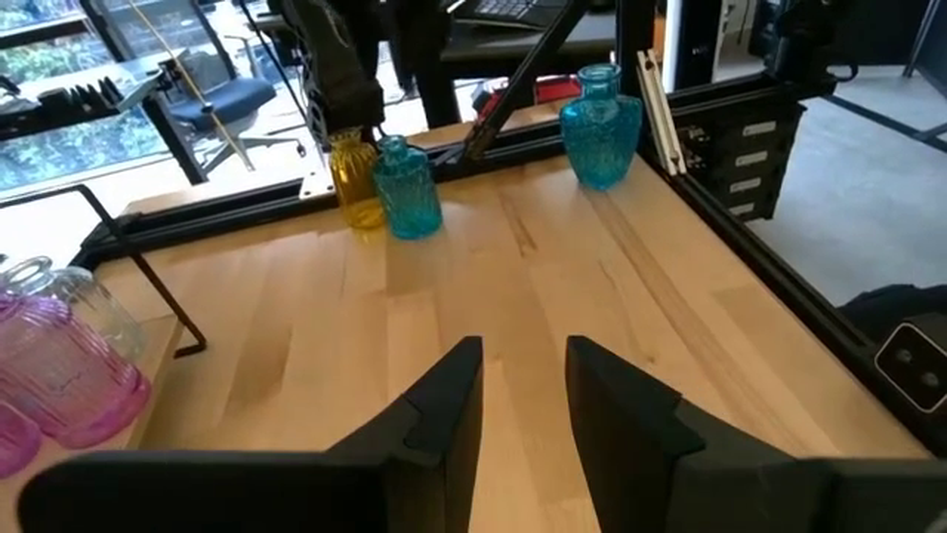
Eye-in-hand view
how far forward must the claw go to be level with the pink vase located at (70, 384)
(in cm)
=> 16.9 cm more.
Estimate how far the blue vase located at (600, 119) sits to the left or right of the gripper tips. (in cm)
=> 11.6 cm right to line up with the blue vase located at (600, 119).
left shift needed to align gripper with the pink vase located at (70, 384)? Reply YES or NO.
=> YES
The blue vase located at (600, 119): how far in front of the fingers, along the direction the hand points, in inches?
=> Around 16.9 in forward.
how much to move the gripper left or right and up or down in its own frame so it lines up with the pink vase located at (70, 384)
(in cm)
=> The in-plane displacement from the gripper axis to the pink vase located at (70, 384) amounts to 27.8 cm left and 12.0 cm down.
